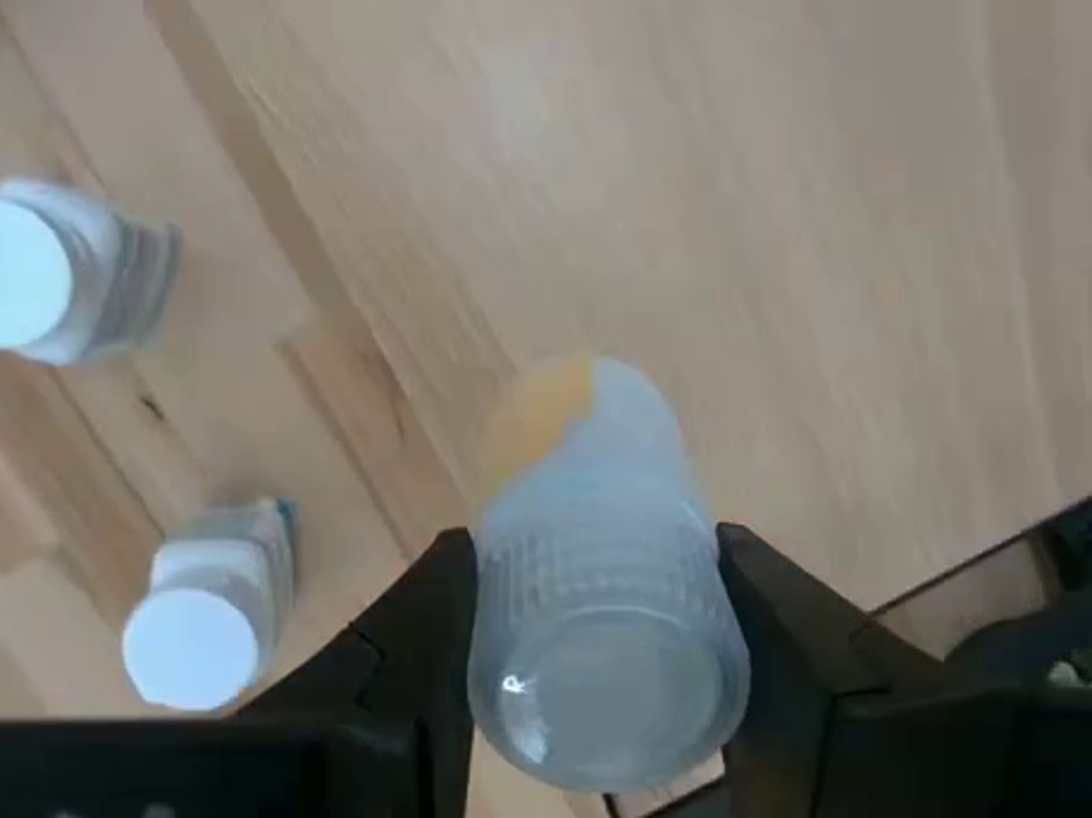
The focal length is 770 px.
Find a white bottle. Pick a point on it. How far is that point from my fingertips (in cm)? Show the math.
Where the fingertips would meet: at (573, 569), depth ~ 10.9 cm
White bottle: at (44, 275), depth ~ 19.9 cm
Ahead = object depth - fingertip depth = 19.9 - 10.9 = 9.0 cm
Right of the fingertips ~ -12.9 cm
Down from the fingertips ~ -6.1 cm
Distance = sqrt(ahead**2 + right**2 + down**2) = sqrt(9.0**2 + (-12.9)**2 + (-6.1)**2) = 16.9 cm
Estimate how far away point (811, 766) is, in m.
0.065
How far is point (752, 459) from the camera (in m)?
0.162
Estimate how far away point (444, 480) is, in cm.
31.0
